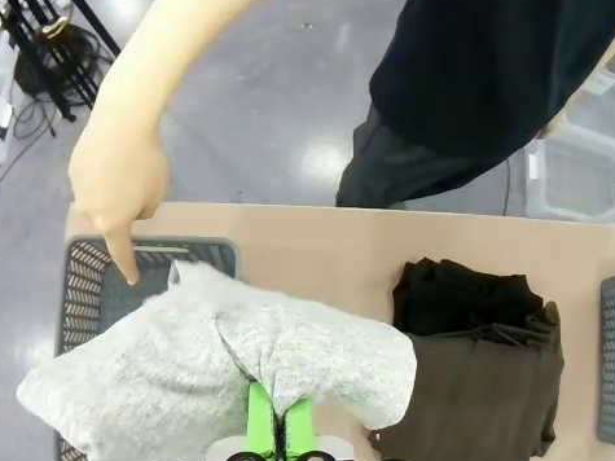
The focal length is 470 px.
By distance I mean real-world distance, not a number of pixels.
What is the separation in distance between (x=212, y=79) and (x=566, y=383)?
60.36 inches

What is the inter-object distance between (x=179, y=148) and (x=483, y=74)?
126.8 cm

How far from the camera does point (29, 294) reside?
144.8 cm

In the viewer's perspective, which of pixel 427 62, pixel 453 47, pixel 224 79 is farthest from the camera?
pixel 224 79

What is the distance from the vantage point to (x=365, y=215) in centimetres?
69.2

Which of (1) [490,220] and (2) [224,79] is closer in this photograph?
(1) [490,220]

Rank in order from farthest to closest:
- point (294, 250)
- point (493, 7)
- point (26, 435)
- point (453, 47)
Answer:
1. point (26, 435)
2. point (294, 250)
3. point (453, 47)
4. point (493, 7)

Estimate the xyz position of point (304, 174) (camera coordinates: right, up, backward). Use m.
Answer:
(-0.008, 0.195, -1.619)

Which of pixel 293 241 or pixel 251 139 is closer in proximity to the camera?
pixel 293 241

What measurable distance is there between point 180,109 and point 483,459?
1523mm

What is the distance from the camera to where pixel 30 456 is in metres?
1.310

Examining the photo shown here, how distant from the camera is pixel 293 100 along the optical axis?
1.691 metres

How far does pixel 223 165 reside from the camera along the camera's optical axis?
5.272 ft

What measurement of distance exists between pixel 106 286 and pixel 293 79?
4.216 ft

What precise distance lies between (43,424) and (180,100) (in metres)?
1.280

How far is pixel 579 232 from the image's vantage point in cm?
71.4

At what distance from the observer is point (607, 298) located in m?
0.669

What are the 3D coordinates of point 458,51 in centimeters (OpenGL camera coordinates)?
(18.9, 22.2, -53.3)

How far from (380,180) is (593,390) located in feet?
1.816

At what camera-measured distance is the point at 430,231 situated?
27.30 inches

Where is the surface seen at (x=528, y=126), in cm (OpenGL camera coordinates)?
(32.5, 15.5, -62.5)

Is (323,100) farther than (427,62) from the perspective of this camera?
Yes

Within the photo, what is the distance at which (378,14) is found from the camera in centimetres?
182.6
